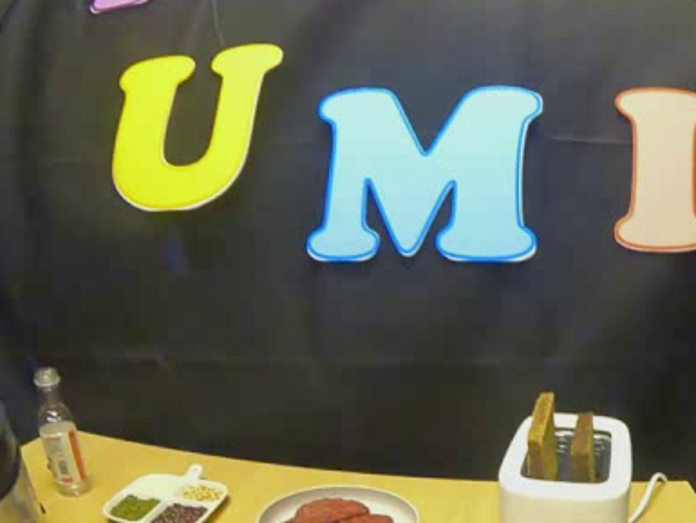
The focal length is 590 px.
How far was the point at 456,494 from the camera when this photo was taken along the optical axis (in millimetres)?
735

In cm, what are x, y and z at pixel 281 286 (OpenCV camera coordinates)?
(-11.2, 4.3, 95.7)

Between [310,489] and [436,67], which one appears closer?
[310,489]

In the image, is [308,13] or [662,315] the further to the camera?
[308,13]

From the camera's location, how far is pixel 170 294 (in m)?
0.998

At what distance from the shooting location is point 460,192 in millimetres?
895

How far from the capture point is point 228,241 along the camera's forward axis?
3.210ft

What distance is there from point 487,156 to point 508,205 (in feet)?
0.316

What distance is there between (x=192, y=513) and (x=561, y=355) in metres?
0.628

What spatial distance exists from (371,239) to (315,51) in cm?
39.1

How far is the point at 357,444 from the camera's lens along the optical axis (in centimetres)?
92.2

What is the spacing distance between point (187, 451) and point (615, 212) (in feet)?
2.887

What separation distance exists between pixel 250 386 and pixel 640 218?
719 mm

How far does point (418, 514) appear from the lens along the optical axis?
621 millimetres

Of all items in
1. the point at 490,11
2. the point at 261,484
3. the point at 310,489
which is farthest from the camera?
the point at 490,11

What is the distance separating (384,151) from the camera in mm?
928

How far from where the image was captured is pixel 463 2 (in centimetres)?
93.0

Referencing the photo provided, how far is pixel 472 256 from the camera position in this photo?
887 mm

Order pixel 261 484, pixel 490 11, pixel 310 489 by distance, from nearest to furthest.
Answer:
pixel 310 489
pixel 261 484
pixel 490 11

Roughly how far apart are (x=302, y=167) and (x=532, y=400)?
0.570m

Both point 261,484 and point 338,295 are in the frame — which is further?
point 338,295

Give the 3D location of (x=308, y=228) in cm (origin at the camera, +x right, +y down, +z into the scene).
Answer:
(-6.8, -5.9, 95.2)

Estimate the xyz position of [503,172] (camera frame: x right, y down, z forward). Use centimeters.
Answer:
(23.6, -15.8, 88.2)
